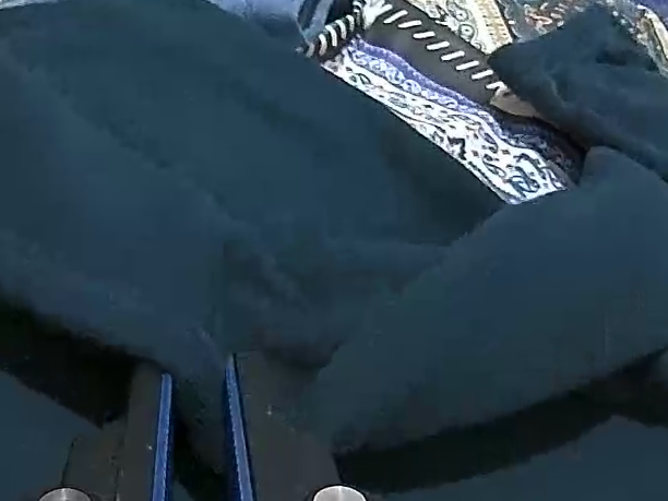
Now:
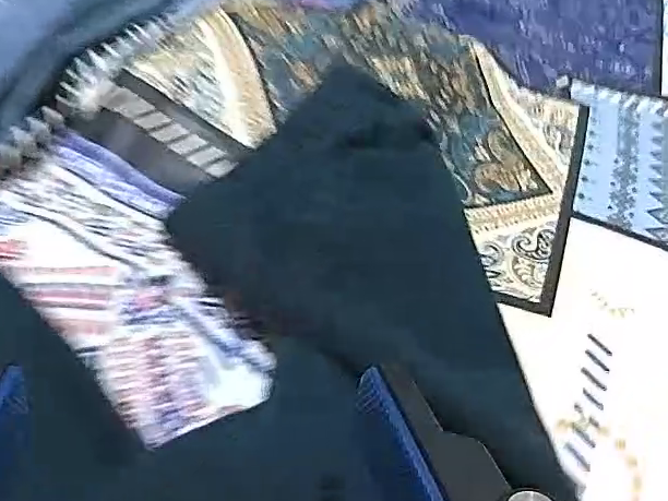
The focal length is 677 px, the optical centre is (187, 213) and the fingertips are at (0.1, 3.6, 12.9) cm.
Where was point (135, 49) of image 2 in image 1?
out of view
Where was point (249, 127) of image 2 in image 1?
[496, 46]
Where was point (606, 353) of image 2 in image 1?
out of view
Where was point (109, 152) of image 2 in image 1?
[393, 54]
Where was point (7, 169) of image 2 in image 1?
[327, 54]
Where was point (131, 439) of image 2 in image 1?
[494, 197]
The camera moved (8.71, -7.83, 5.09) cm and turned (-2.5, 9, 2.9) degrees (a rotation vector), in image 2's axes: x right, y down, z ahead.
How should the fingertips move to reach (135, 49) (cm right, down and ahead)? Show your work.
Match in image 1: out of view, so can't triangulate
Estimated depth: about 33.9 cm
Right of the camera: about -2.7 cm
Down from the camera: about -8.4 cm
From the fingertips = (right, down, depth) - fingertips = (-2.7, -8.4, 33.9) - (0.1, 3.6, 12.9) = (-2.8, -12.0, 21.0) cm
Between the fingers? no
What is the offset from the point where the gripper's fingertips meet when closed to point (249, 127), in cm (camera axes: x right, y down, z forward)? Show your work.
Match in image 1: (496, 46)
Lens distortion: too large to triangulate
Estimated depth: about 32.1 cm
Right of the camera = (x - centre x) * depth / focal length = (249 - 187) * 32.1 / 677 = 2.9 cm
Down from the camera = (y - centre y) * depth / focal length = (127 - 213) * 32.1 / 677 = -4.1 cm
From the fingertips = (right, down, depth) - fingertips = (2.9, -4.1, 32.1) - (0.1, 3.6, 12.9) = (2.8, -7.7, 19.2) cm
Between the fingers? no
